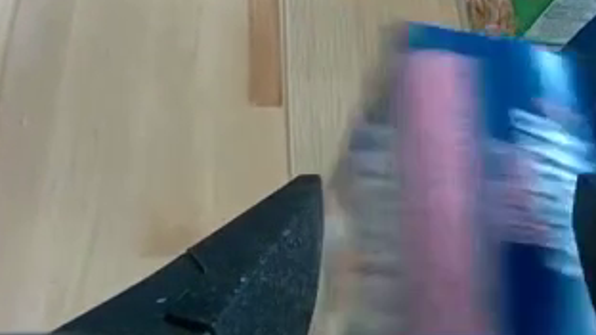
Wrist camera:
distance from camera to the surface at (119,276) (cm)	36.2
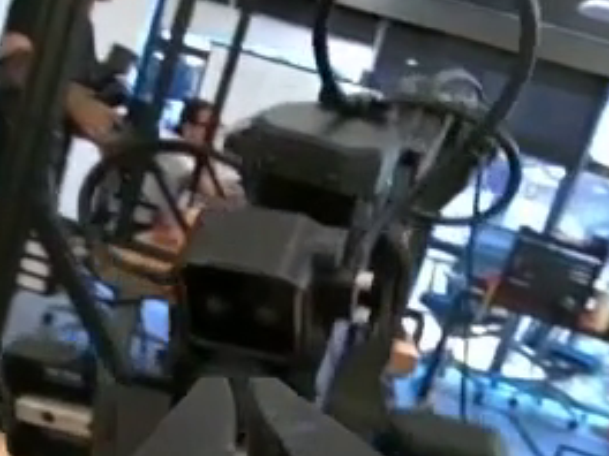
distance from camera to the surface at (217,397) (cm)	9.6
